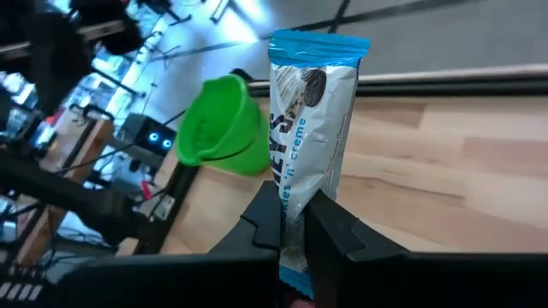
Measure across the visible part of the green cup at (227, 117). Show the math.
Actual span ≈ 15.3 cm
Endpoints: (219, 167), (235, 75)
Span in the image = √((235 − 219)² + (167 − 75)²) = 93 px
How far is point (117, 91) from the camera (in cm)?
343.7
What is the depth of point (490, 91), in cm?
32.1
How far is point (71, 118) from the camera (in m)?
1.762
